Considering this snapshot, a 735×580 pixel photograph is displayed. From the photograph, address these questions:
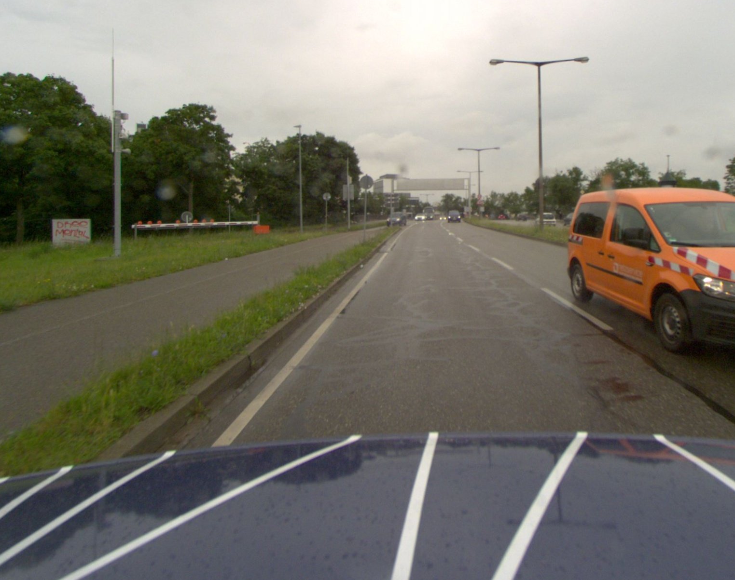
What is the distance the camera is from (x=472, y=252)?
17178 mm

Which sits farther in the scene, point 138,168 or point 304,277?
point 138,168

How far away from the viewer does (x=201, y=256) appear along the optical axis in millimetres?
16367

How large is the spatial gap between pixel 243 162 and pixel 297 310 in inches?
1808

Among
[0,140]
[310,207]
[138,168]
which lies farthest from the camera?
[310,207]

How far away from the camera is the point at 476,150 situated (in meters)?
56.1

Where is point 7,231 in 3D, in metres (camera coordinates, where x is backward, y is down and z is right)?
(-42.96, -5.55, -30.44)

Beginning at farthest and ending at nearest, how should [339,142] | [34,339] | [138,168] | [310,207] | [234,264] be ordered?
[339,142], [310,207], [138,168], [234,264], [34,339]

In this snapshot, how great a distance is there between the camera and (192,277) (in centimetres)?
1144

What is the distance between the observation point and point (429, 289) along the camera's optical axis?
30.6 ft

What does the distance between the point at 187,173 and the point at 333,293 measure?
1387 inches

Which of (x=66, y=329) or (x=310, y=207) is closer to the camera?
(x=66, y=329)

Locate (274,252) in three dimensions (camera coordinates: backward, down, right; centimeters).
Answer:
(-1773, -152, -343)

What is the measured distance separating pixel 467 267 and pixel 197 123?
35796 millimetres

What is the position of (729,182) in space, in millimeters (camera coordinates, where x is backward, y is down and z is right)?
(-52847, -14305, 50602)

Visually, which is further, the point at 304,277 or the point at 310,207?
the point at 310,207

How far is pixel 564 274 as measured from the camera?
292 inches

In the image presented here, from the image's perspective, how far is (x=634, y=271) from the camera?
5295 mm

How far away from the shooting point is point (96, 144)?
33.7 meters

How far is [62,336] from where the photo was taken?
6.51 m

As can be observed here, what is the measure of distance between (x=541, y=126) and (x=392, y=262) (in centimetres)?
1464

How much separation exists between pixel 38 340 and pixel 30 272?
10.1m

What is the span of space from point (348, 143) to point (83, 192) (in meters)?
30.4
